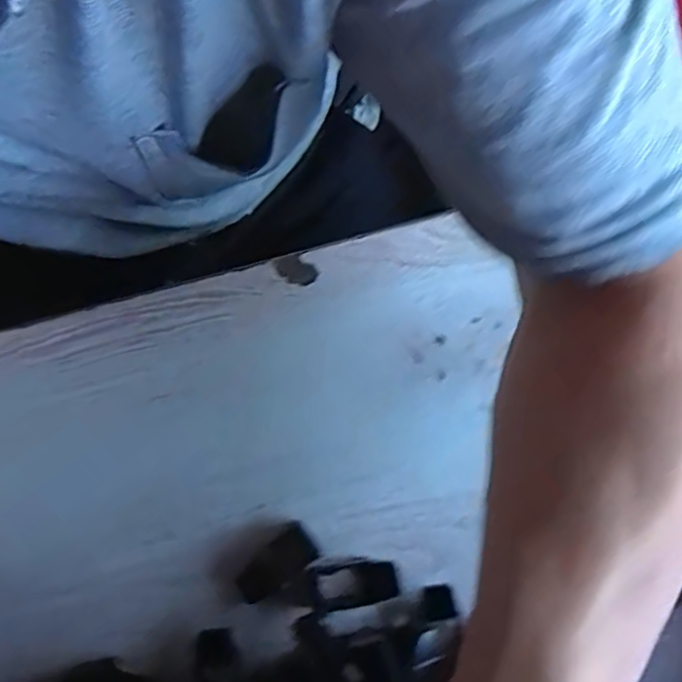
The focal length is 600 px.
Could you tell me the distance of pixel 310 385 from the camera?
0.361m

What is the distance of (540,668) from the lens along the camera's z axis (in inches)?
6.86

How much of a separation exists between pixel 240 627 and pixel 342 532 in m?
0.073

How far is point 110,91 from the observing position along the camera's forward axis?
0.234m

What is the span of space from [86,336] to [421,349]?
0.660 feet

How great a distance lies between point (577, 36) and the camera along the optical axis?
0.176 metres

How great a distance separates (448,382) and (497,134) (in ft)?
0.627

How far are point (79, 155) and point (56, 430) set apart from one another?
0.519 ft

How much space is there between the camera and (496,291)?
37.1 centimetres

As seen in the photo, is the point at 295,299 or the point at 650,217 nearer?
the point at 650,217

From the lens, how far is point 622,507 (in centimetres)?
19.4

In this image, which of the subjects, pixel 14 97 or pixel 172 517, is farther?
pixel 172 517

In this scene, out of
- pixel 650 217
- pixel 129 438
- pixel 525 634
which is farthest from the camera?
pixel 129 438

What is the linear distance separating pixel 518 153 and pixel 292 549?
0.790 ft

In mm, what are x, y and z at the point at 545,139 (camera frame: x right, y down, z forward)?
(65, -64, 193)

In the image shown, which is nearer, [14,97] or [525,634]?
[525,634]

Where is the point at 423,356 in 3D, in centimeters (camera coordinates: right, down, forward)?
(5.0, 1.0, 36.6)

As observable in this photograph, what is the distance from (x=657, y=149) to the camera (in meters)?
0.203

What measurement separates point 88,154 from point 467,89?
0.594ft

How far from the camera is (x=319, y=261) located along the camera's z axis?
1.230ft

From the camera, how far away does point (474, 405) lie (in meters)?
0.361

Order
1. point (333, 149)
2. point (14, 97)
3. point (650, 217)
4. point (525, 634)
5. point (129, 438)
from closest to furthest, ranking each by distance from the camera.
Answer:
point (525, 634) → point (650, 217) → point (14, 97) → point (129, 438) → point (333, 149)

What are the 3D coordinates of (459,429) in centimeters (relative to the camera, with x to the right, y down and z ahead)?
(7.0, 5.2, 35.8)
